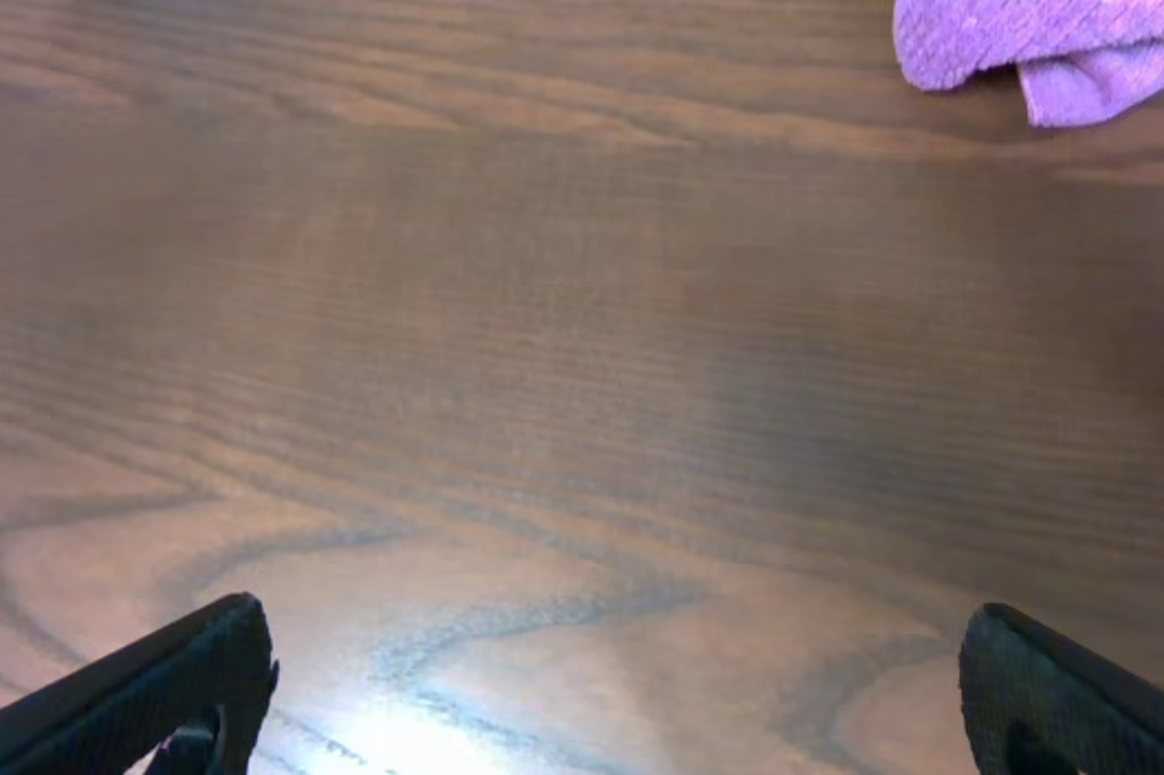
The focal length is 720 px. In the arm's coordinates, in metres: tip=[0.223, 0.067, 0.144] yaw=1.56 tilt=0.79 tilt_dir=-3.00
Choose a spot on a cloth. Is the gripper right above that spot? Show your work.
Cloth: pixel (1101, 51)
Spot straight below the gripper: (678, 654)
Error right in the picture ≈ 0.164 m
Error up in the picture ≈ 0.209 m
Picture right, in the arm's axes = (cos(yaw), sin(yaw)) = (cos(1.56), sin(1.56)) = (0.011, 1.000)
Picture up, in the arm's axes = (-sin(yaw), cos(yaw)) = (-1.000, 0.011)
Move = error right × picture right + error up × picture up = 0.164 × (0.011, 1.000) + 0.209 × (-1.000, 0.011) = (-0.207, 0.166) m
New position = tip + move = (0.223, 0.067) + (-0.207, 0.166) = (0.016, 0.233) m
Length of the move = √((-0.207)² + 0.166²) = 0.265 m
Lined up (within 0.02 m)? 0.265 ≥ 0.02, so no
